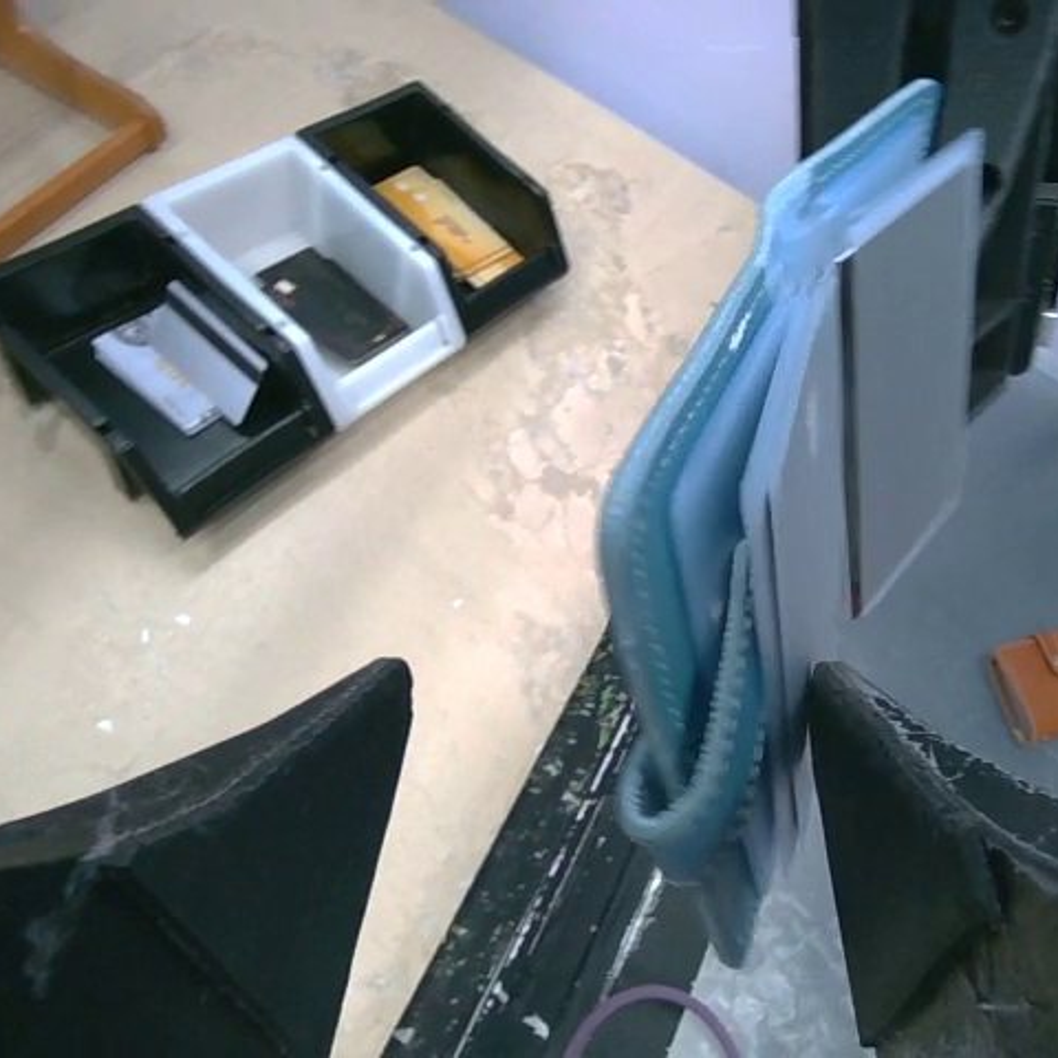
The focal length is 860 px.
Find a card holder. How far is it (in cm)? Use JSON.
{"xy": [1056, 688], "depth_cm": 68.3}
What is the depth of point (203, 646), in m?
0.51
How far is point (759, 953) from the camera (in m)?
0.54
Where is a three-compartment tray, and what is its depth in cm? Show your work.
Pixel: (292, 197)
Opposite edges: (202, 174), (365, 412)
Size in the image = sqrt((365 - 202)**2 + (412 - 174)**2) = 288 px
True size ~ 19.2 cm
Distance = focal length * true size / size in the image = 860 * 19.2 / 288 = 57.3 cm
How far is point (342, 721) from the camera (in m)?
0.11
